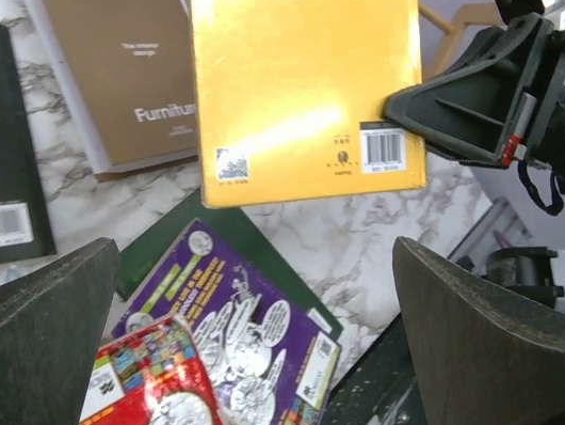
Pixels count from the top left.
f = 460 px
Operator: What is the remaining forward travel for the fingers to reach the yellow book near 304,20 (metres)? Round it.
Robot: It's 0.17 metres.
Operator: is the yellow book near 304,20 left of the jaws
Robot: no
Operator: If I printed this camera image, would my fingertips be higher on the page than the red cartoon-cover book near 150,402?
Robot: Yes.
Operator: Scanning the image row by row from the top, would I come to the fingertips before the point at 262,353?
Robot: Yes.
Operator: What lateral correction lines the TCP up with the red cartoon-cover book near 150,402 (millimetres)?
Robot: It's 74 millimetres left.
